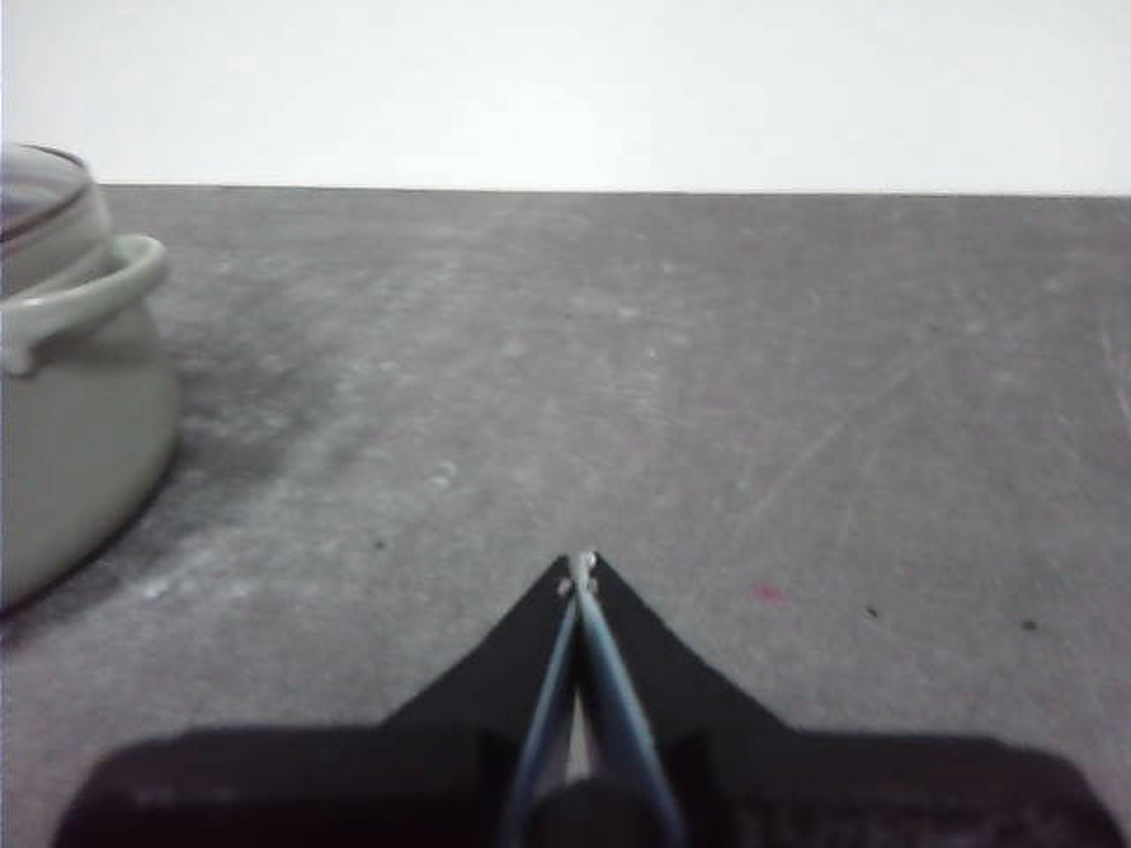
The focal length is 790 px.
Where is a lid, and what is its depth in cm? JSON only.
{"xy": [45, 181], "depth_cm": 35.4}
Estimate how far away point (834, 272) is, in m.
0.563
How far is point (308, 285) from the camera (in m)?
0.591
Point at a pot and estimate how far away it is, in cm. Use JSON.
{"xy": [89, 424], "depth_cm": 29.9}
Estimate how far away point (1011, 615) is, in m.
0.285
